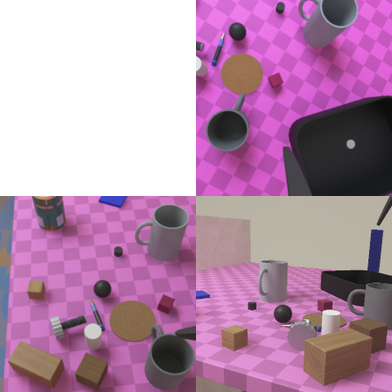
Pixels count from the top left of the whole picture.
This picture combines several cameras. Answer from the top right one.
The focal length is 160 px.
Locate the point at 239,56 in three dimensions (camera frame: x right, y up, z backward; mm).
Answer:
(-130, 98, -377)

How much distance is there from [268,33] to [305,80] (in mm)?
148

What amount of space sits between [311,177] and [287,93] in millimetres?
211

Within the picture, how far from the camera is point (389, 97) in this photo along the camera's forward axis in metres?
0.405

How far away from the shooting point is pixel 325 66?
0.435 metres

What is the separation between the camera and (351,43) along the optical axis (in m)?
0.458

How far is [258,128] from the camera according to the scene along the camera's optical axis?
0.383 metres

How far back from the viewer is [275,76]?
37.4 centimetres

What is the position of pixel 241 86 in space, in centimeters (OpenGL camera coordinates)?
(-12.5, 2.8, -37.5)

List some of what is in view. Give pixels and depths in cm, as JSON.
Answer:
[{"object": "cube", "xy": [275, 80], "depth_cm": 37.3}, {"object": "pen", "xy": [218, 50], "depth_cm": 36.0}, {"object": "mug", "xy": [229, 128], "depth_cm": 36.2}, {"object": "coaster", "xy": [241, 73], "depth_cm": 37.6}, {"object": "ball", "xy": [237, 31], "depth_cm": 34.6}]

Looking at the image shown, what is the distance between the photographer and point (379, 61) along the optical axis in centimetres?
47.5

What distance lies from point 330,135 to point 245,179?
0.230m

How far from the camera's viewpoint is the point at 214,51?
0.367m

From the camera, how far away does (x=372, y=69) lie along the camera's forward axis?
46.8 cm
